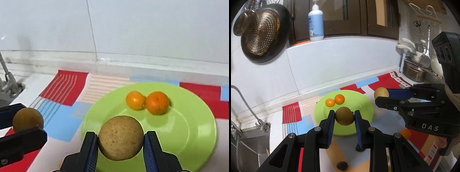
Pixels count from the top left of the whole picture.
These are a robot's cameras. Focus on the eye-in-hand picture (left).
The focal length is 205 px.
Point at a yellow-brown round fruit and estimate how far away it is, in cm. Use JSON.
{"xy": [121, 137], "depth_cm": 10.8}
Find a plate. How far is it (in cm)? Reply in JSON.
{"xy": [197, 129], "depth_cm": 30.4}
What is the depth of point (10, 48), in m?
0.543
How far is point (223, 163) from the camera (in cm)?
25.8
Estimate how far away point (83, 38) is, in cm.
44.1
